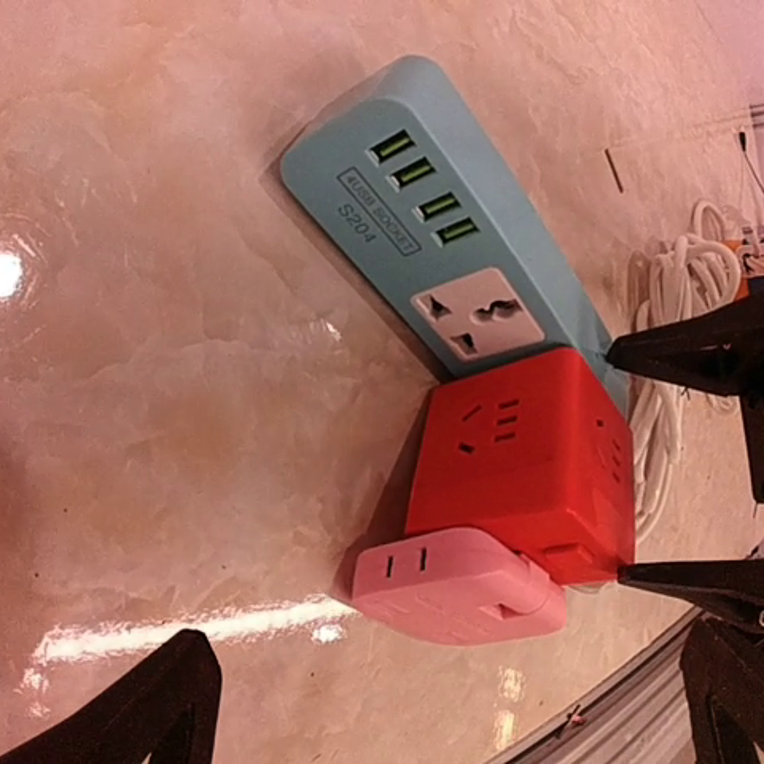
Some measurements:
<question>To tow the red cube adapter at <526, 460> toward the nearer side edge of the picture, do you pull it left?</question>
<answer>no</answer>
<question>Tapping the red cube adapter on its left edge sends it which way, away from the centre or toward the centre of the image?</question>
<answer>away from the centre</answer>
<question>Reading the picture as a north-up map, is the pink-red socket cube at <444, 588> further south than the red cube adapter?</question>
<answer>yes</answer>
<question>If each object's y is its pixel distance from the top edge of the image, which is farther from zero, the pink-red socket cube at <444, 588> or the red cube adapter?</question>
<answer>the pink-red socket cube</answer>
